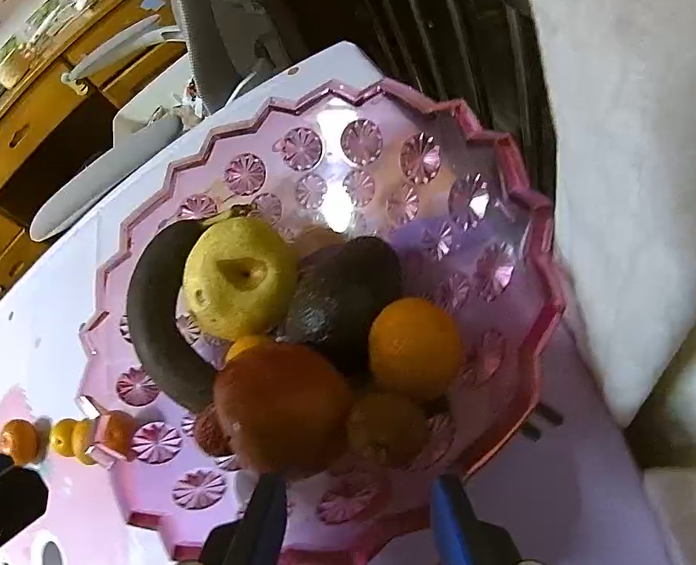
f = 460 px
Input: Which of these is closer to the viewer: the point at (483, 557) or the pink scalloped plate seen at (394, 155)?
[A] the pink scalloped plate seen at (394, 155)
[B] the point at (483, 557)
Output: B
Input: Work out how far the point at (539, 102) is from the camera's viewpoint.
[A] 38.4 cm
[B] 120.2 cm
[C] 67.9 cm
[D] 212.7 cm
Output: A
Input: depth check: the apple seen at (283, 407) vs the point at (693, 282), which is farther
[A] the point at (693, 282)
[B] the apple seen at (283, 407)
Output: B
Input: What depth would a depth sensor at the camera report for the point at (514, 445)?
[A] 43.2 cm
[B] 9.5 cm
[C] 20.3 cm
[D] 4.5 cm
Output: C
